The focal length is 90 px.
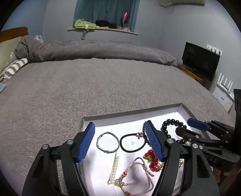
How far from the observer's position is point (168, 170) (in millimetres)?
43

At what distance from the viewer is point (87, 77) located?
38.1 centimetres

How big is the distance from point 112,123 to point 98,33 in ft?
6.857

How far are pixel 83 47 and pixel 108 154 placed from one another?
692 millimetres

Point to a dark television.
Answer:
(200, 61)

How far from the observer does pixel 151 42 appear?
6.645 ft

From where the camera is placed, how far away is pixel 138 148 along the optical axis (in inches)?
6.58

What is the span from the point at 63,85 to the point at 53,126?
7.37 inches

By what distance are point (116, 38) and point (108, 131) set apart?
7.071ft

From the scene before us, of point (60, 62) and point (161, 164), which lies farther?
point (60, 62)

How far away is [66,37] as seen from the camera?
1.407 metres

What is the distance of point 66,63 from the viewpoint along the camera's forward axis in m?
0.494

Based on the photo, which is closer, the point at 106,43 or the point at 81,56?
the point at 81,56

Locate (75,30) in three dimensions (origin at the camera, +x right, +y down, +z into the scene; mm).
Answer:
(-947, -1462, 1385)

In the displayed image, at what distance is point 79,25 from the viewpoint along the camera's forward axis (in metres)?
1.312

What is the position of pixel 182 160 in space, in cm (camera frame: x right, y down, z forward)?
(13.7, 13.4, 13.8)

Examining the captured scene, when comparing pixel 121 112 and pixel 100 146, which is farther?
pixel 121 112

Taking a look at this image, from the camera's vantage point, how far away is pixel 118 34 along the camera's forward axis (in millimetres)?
1729
